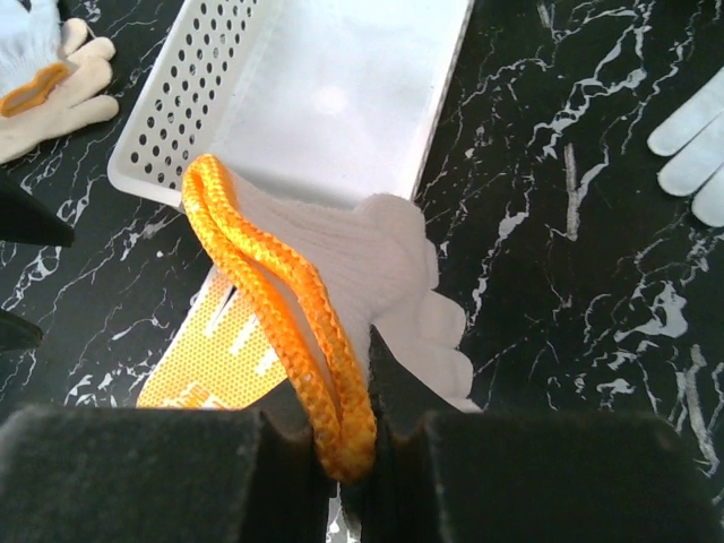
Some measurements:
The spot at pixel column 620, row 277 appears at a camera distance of 31.9 cm.
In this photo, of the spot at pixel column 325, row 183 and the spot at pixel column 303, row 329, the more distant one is the spot at pixel column 325, row 183.
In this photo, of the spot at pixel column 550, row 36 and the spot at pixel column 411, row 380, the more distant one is the spot at pixel column 550, row 36.
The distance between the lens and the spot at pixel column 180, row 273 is 37.0 cm.
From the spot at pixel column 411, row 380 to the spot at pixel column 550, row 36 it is 39.3 cm.
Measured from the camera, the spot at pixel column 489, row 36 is 38.5 cm away.
